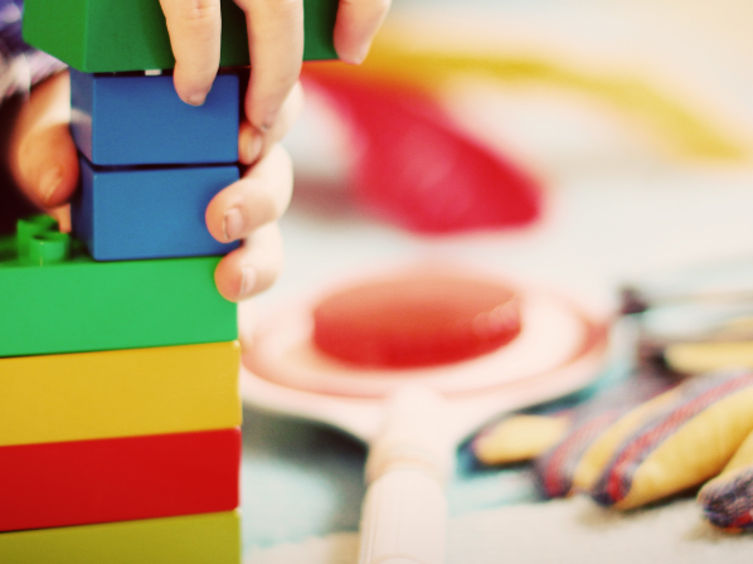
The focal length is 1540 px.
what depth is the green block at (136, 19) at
0.308 m, roughly.
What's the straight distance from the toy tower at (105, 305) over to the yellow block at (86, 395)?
Estimated: 0.020 m.
